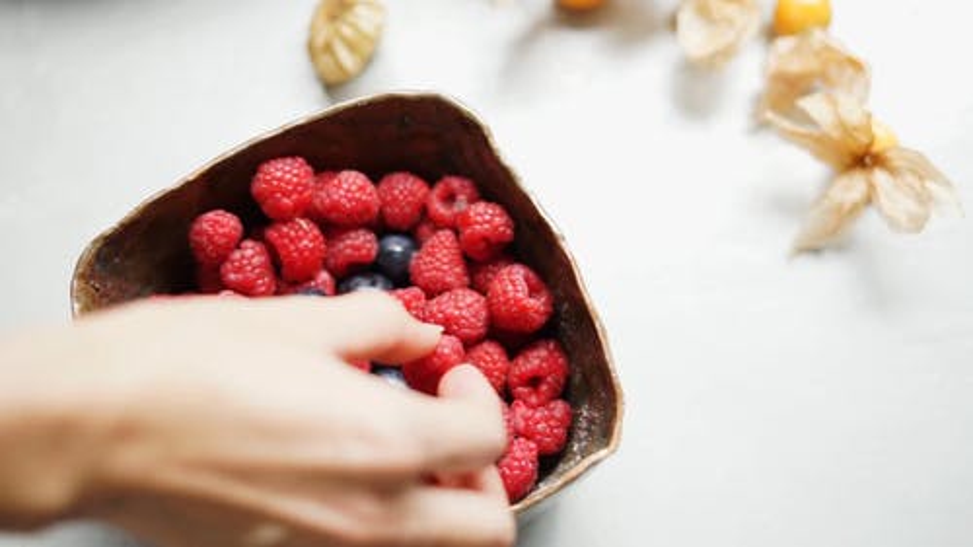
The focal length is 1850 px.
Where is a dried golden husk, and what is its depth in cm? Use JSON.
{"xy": [861, 170], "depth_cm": 66.6}
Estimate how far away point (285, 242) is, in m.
0.61
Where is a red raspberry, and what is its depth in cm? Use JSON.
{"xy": [518, 300], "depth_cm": 59.9}
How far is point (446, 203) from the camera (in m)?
0.63
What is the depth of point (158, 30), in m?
0.69
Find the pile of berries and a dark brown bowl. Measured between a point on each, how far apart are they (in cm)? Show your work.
Pile of berries: pixel (419, 271), depth ≈ 62.0 cm
Dark brown bowl: pixel (376, 152), depth ≈ 63.1 cm
Difference across the image ≈ 4.3 cm
Depth difference = 63.1 − 62.0 = 1.1 cm
Distance = √(difference across the image² + depth difference²) = √(4.3² + 1.1²) = 4.4 cm
